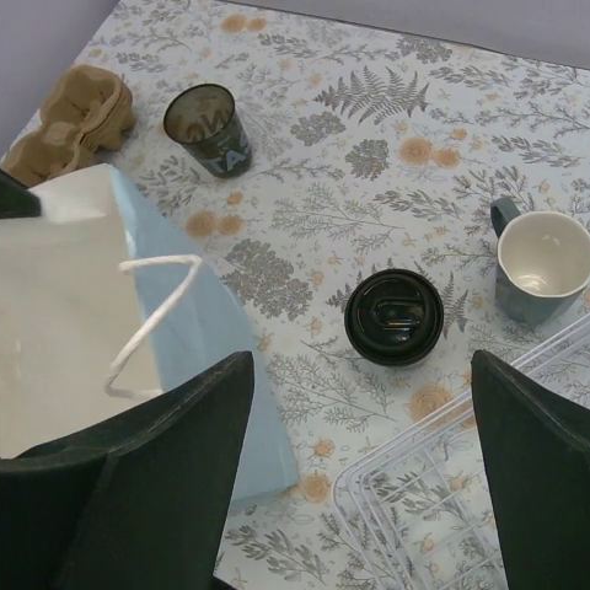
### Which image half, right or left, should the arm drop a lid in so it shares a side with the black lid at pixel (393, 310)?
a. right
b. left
a

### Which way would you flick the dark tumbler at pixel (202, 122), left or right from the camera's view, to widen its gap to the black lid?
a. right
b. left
b

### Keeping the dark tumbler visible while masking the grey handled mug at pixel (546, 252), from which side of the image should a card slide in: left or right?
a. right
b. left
a

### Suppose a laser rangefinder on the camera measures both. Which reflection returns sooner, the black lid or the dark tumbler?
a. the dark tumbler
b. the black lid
b

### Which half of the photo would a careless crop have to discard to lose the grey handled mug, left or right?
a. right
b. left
a

